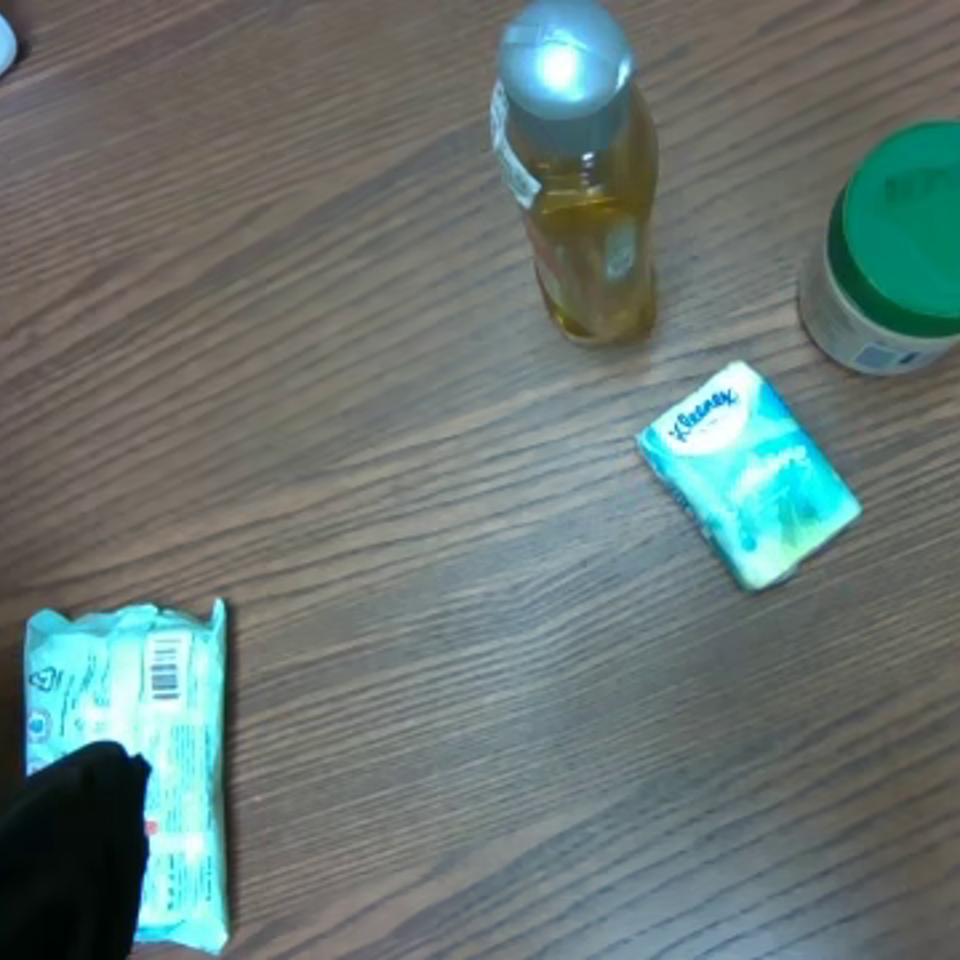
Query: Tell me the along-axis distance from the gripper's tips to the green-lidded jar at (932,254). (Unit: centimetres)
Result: 20.3 cm
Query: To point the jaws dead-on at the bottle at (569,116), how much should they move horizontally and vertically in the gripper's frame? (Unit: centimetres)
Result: left by 0.8 cm, up by 6.4 cm
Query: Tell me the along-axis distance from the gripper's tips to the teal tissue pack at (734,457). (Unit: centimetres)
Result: 22.4 cm
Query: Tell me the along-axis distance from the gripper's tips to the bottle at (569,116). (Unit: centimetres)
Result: 14.8 cm
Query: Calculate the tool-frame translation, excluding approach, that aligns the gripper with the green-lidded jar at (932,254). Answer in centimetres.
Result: right by 10.2 cm, up by 2.2 cm
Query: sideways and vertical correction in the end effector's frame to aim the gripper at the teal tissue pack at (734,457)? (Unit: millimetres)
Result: right by 48 mm, down by 56 mm
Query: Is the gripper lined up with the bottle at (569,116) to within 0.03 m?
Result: no
